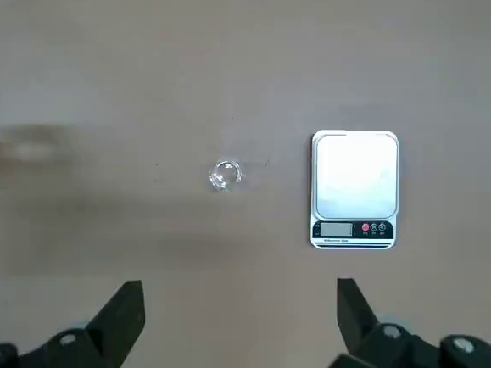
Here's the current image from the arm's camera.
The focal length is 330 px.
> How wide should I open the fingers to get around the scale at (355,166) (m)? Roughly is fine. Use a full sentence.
The real-world width of the scale at (355,166) is close to 0.14 m.
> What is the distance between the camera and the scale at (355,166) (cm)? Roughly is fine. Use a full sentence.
Looking through the camera, the scale at (355,166) is about 55 cm away.
